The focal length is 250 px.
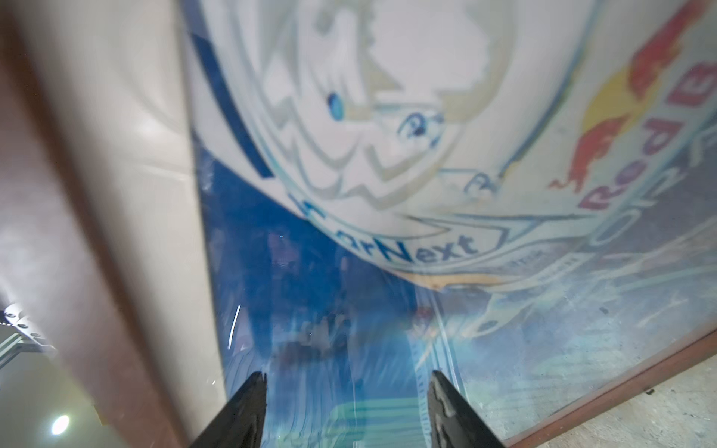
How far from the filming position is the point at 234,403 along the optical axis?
75mm

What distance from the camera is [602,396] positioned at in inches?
8.42

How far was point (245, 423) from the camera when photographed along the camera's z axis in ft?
0.24

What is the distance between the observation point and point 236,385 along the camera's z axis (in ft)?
0.45

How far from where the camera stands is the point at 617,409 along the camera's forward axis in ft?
0.67

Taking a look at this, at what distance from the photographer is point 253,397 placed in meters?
0.08

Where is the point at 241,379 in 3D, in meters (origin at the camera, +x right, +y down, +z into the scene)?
(-0.055, 0.068, 0.132)

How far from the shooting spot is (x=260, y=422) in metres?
0.08

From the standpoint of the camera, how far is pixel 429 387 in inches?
3.26

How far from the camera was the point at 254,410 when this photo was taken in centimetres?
7.9
